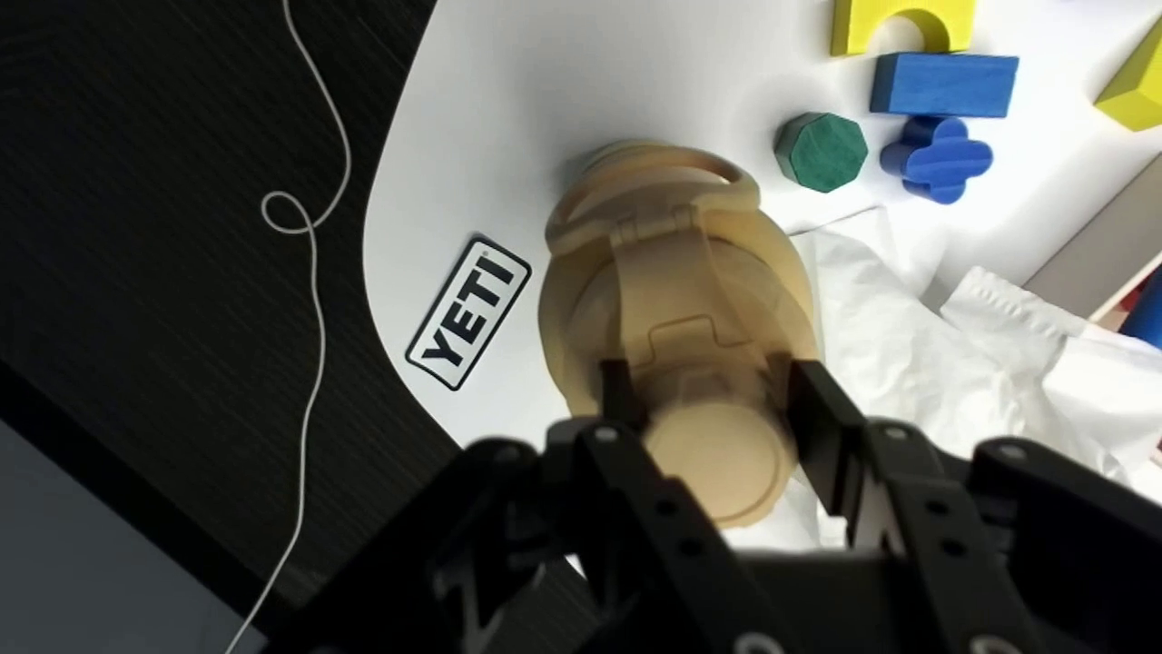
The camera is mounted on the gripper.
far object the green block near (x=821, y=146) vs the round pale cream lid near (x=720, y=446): the green block
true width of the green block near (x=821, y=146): 49 mm
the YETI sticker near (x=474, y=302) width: 43 mm
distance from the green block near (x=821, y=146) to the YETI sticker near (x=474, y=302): 226 mm
